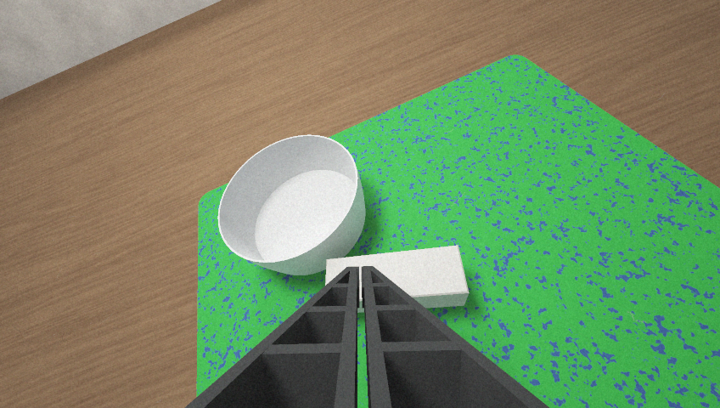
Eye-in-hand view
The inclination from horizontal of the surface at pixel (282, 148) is 87 deg.
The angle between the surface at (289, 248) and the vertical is 90 deg.
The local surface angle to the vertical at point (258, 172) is 5 deg.
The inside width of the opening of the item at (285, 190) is 10.7 centimeters.
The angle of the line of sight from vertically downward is 34 deg.
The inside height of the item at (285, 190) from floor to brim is 4.0 centimeters.
